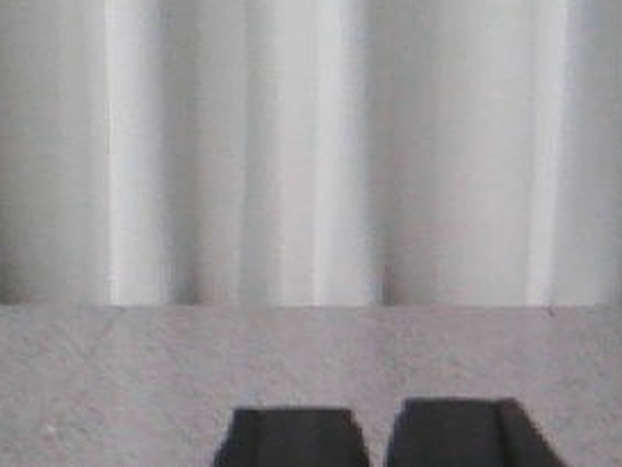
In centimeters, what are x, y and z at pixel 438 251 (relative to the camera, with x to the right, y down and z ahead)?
(8.7, 1.2, 75.8)

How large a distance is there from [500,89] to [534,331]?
159 mm

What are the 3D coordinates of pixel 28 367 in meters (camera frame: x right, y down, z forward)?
(-0.155, 0.073, 0.626)

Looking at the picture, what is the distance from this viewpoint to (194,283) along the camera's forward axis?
76.2cm

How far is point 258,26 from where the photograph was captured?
0.72 meters

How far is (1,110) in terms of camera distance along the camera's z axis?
742 mm

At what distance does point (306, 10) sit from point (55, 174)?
0.661 ft

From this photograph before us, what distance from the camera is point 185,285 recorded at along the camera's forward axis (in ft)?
2.49

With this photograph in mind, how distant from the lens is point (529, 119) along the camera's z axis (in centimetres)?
73.1

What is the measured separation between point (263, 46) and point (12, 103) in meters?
0.17

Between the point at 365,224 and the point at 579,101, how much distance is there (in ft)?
0.53

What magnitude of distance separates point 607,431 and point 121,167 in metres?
0.35

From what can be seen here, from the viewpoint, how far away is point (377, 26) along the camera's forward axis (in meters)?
0.71

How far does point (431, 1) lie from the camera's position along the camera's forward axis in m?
0.72

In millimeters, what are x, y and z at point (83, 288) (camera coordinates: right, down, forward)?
(-153, 36, 764)

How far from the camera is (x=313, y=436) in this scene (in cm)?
10.2

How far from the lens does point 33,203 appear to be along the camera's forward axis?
0.76m

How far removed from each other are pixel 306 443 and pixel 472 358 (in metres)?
0.55
